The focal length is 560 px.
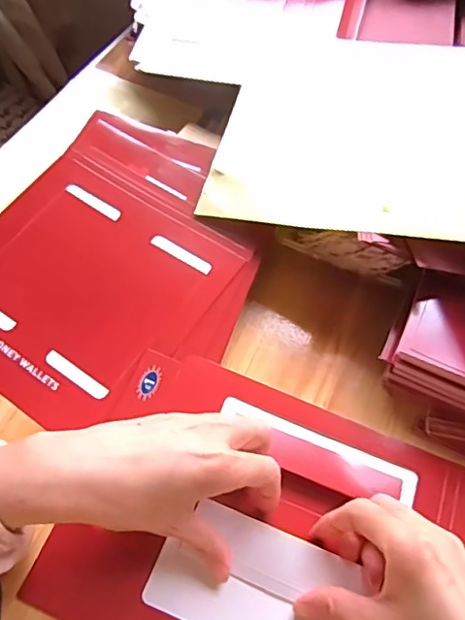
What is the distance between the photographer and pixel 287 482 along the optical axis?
0.396 m

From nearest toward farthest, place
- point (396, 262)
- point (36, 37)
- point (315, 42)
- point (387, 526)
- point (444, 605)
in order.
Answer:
point (444, 605) → point (387, 526) → point (396, 262) → point (315, 42) → point (36, 37)

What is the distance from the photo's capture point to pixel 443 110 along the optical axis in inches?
19.97

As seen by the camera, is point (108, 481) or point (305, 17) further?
point (305, 17)

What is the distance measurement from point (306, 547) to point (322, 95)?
15.42 inches

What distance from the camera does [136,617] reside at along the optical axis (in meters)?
0.325

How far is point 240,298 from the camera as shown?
457 mm

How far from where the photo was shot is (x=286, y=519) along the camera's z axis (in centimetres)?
37.7

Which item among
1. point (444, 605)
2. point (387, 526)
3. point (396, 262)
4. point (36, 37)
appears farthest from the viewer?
point (36, 37)

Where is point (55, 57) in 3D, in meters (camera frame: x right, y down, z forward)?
(-0.315, -0.439, 0.992)

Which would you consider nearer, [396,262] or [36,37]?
[396,262]

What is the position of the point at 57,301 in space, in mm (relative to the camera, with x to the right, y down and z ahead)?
(-145, -6, 447)

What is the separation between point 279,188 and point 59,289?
7.90 inches

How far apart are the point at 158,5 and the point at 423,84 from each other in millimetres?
284

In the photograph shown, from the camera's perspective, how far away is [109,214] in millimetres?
490

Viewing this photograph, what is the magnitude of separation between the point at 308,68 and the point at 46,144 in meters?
0.269

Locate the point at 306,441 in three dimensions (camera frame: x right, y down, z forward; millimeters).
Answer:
(53, 99, 413)

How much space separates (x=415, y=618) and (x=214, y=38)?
0.534 metres

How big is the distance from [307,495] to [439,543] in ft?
0.353

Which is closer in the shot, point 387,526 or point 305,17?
point 387,526

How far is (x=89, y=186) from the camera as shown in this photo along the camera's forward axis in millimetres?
505

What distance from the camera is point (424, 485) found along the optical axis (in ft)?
1.323

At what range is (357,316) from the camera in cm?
48.9
